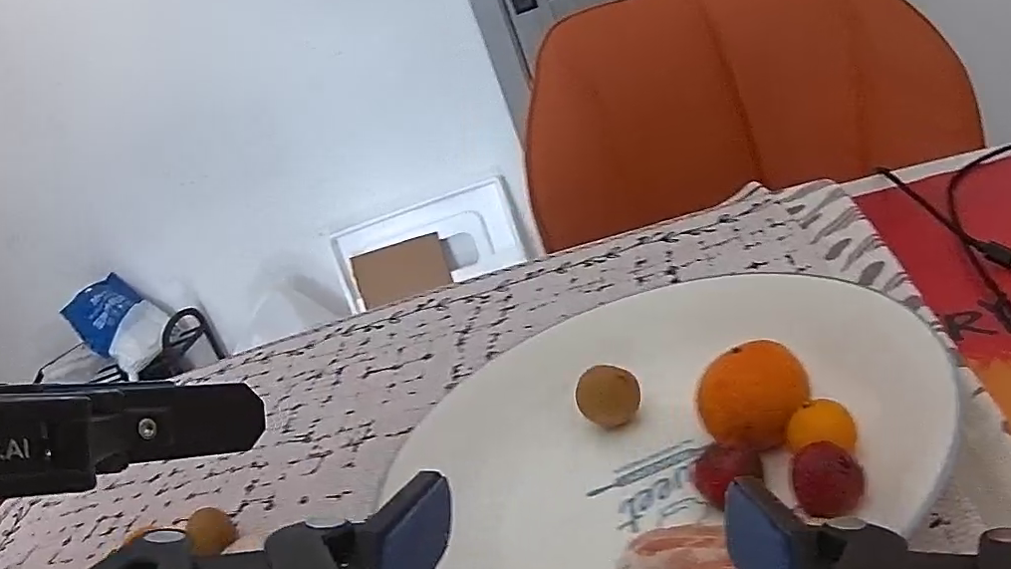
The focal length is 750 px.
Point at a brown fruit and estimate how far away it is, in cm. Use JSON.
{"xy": [610, 392], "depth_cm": 30.2}
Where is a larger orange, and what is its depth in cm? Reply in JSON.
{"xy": [753, 388], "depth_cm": 25.7}
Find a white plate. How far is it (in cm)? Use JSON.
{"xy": [549, 495], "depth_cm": 28.6}
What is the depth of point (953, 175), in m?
0.45
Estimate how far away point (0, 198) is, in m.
1.76
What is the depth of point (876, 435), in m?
0.23
